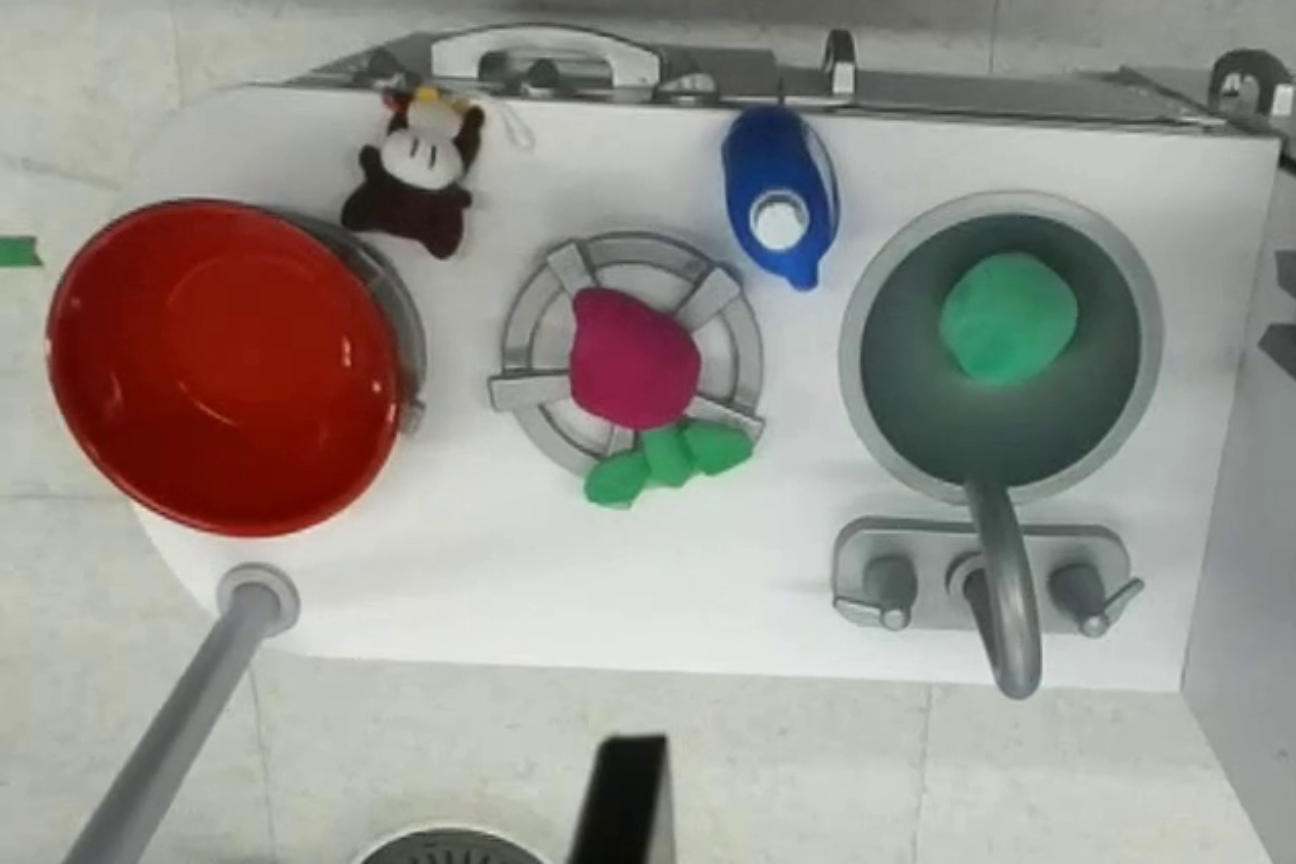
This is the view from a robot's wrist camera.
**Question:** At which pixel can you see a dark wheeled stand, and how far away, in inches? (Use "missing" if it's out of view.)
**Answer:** missing

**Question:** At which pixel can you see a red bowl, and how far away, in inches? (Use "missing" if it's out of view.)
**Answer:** [225, 366], 29.2 inches

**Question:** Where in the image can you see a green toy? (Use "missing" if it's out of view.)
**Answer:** [1012, 317]

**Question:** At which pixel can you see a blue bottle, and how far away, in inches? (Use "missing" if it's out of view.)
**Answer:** [781, 197], 26.2 inches

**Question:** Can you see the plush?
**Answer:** Yes.

